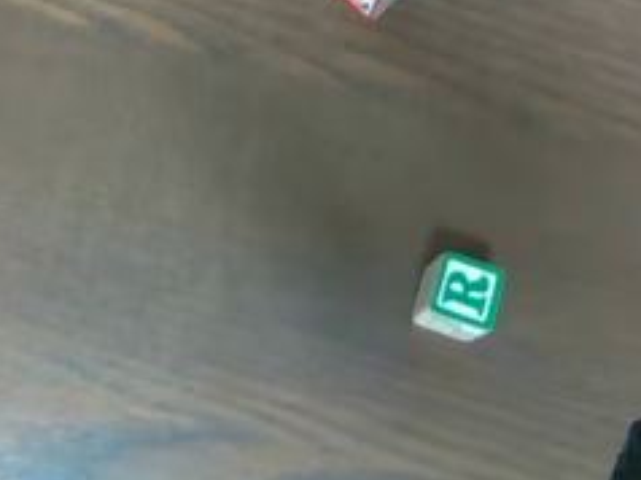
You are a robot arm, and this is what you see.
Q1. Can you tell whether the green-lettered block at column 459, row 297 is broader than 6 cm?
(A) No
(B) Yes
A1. (A) No

